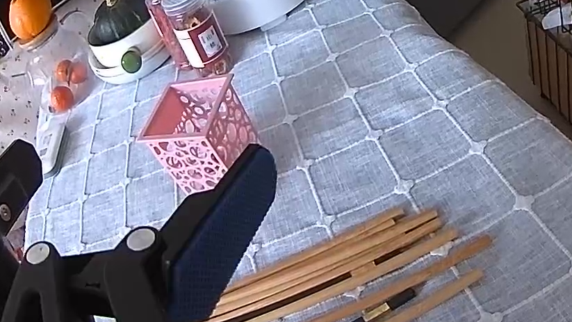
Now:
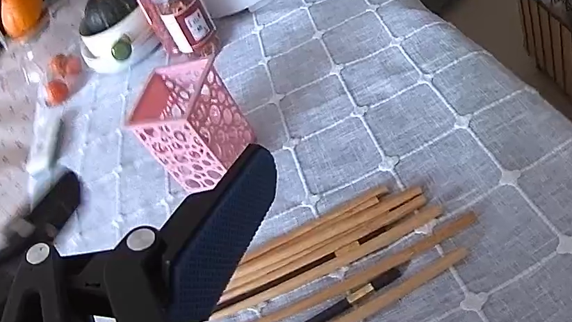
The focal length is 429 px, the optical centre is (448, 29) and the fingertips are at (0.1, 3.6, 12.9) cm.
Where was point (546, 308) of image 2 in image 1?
out of view
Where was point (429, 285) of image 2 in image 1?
[445, 306]
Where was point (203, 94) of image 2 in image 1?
[221, 112]
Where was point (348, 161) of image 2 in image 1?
[363, 183]
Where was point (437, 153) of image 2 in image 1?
[452, 178]
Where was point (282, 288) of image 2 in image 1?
[296, 307]
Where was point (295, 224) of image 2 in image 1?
[309, 244]
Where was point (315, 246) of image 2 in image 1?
[330, 266]
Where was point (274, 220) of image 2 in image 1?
[287, 238]
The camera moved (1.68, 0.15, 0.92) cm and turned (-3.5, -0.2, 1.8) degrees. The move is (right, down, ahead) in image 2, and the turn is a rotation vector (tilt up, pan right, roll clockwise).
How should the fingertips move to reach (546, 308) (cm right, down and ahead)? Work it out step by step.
Match in image 1: out of view, so can't triangulate
Depth ≈ 21.9 cm
Right of the camera ≈ 6.1 cm
Down from the camera ≈ 17.2 cm
Offset = (right, down, depth) - fingertips = (6.1, 17.2, 21.9) - (0.1, 3.6, 12.9) = (6.0, 13.6, 9.0) cm
Is that point where the fingertips would close? no
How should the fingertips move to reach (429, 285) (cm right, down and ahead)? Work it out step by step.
Match in image 1: (445, 306)
Lens distortion: too large to triangulate
Depth ≈ 24.6 cm
Right of the camera ≈ -1.3 cm
Down from the camera ≈ 16.8 cm
Offset = (right, down, depth) - fingertips = (-1.3, 16.8, 24.6) - (0.1, 3.6, 12.9) = (-1.4, 13.2, 11.7) cm
Is that point where the fingertips would close? no
